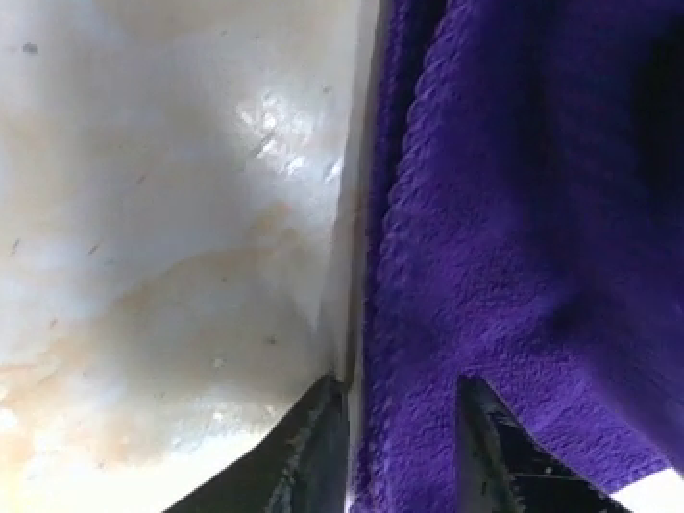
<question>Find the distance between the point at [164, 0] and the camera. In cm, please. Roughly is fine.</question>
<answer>It's roughly 11 centimeters from the lens.</answer>
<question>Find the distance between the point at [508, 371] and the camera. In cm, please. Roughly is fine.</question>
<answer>It's roughly 16 centimeters from the lens.</answer>
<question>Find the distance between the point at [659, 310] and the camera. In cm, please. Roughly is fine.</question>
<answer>It's roughly 17 centimeters from the lens.</answer>
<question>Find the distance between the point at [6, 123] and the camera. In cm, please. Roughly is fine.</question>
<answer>It's roughly 11 centimeters from the lens.</answer>
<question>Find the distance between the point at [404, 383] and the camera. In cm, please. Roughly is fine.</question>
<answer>It's roughly 15 centimeters from the lens.</answer>
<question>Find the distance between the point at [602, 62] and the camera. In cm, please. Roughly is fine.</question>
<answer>It's roughly 14 centimeters from the lens.</answer>
